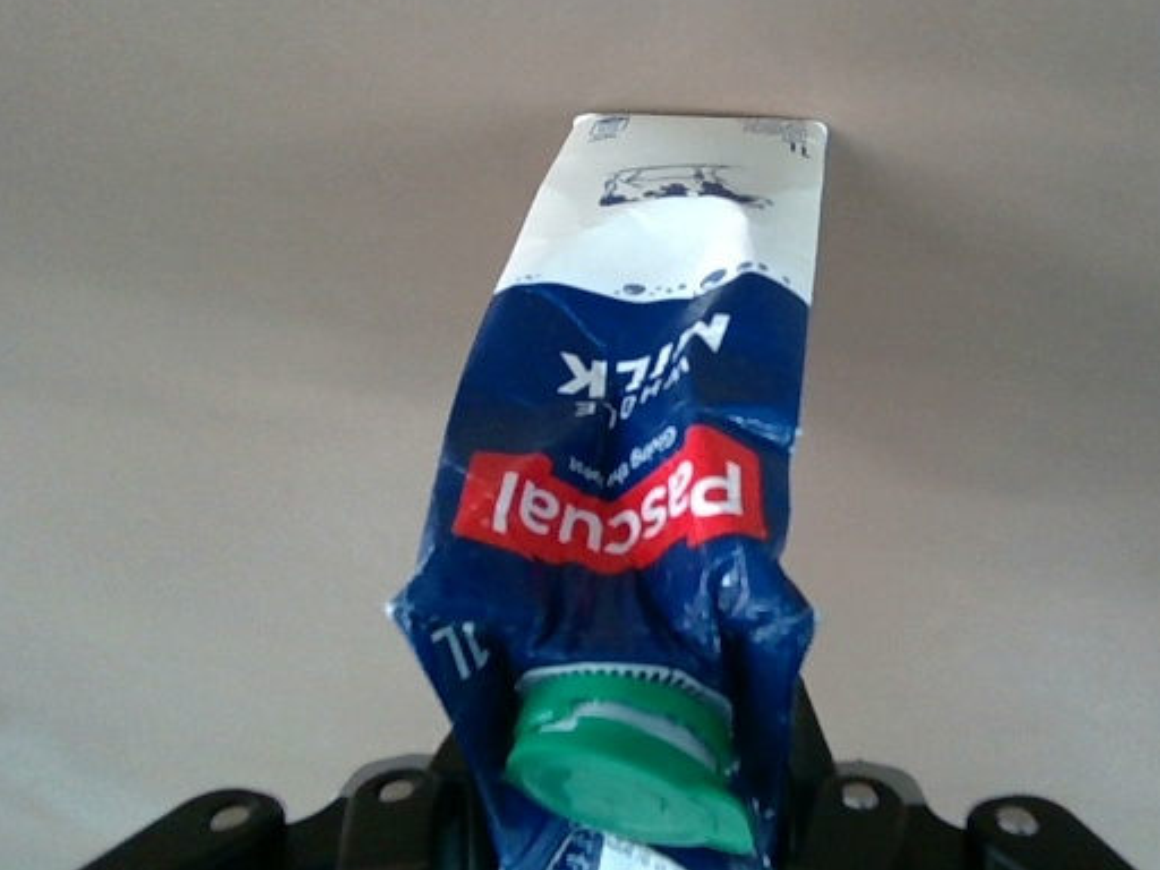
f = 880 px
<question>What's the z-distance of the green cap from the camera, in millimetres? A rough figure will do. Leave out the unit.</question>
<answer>112</answer>
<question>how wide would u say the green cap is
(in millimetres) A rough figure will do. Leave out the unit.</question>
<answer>28</answer>
